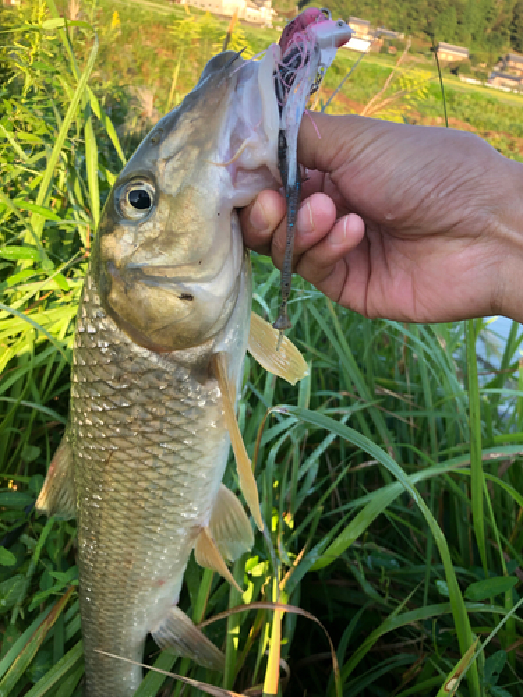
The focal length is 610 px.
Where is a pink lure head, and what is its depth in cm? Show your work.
Location: (315, 31)
Opposite edges: (282, 32), (350, 29)
Apparent span = sqrt((350 - 282)**2 + (32 - 29)**2) = 68 px
True span ~ 2.6 cm
Depth = focal length * true span / apparent span = 610 * 2.6 / 68 = 23.3 cm
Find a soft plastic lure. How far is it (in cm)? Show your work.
Location: (293, 99)
Opposite edges: (276, 328), (313, 7)
Apparent span = sqrt((313 - 276)**2 + (328 - 7)**2) = 323 px
True span ~ 12.2 cm
Depth = focal length * true span / apparent span = 610 * 12.2 / 323 = 23.0 cm
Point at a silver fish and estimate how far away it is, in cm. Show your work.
Location: (170, 374)
Opposite edges: (115, 692), (221, 56)
Apparent span = sqrt((221 - 115)**2 + (692 - 56)**2) = 645 px
True span ~ 30.0 cm
Depth = focal length * true span / apparent span = 610 * 30.0 / 645 = 28.4 cm
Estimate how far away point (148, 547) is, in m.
0.31
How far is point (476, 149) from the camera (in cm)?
28.1
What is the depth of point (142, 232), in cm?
25.5
